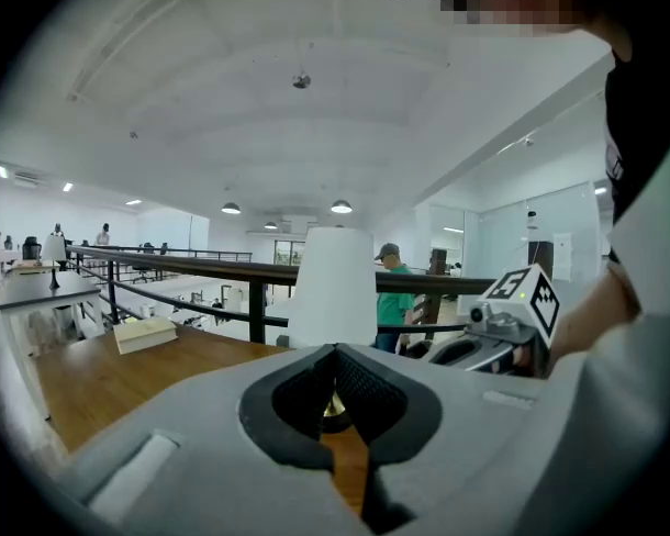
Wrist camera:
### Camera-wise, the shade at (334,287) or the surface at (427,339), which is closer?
the shade at (334,287)

